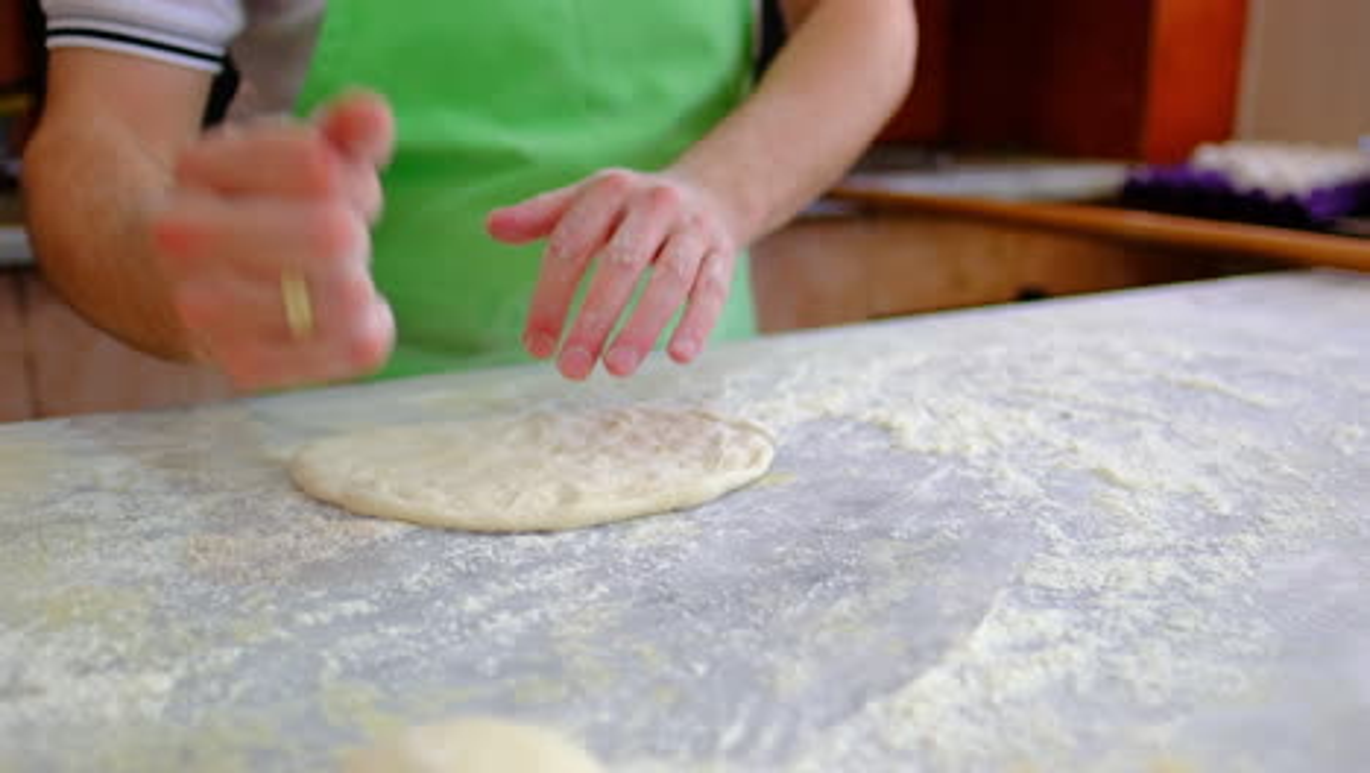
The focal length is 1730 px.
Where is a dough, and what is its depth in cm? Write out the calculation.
Location: (537, 467)
Edges: (297, 478), (771, 455)
Apparent size = √((771 − 297)² + (478 − 455)²) = 475 px
True size ≈ 23.0 cm
Depth = focal length × true size / apparent size = 1730 × 23.0 / 475 = 83.8 cm
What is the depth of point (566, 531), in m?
0.78
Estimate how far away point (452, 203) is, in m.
1.07
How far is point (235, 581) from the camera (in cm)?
72.9
